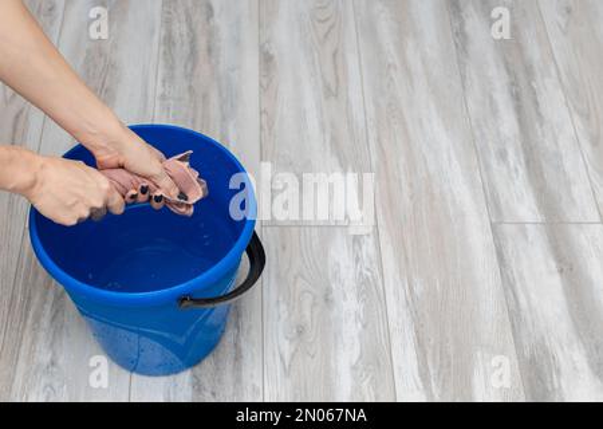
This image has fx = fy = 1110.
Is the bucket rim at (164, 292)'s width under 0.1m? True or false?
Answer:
False
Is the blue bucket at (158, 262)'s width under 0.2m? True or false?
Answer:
False
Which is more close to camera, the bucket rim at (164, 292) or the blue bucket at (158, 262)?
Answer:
The bucket rim
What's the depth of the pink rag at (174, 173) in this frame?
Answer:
Approximately 141.9cm
